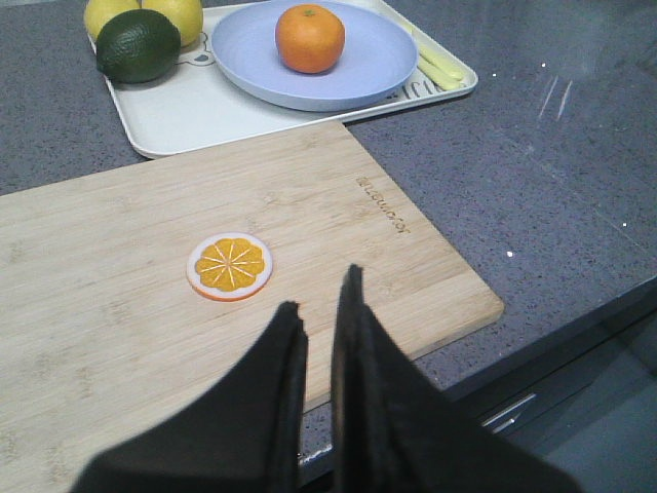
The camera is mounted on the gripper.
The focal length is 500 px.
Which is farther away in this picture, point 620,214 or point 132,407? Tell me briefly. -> Point 620,214, it's more distant.
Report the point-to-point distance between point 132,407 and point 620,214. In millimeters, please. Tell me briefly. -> Around 395 mm, point to point.
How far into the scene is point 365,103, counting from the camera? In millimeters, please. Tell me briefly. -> That's 500 mm.
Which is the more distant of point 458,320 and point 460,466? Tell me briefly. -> Point 458,320 is deeper.
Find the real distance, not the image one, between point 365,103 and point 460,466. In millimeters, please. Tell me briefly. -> About 464 mm, straight-line.
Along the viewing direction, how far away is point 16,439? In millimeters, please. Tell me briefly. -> 256 mm.
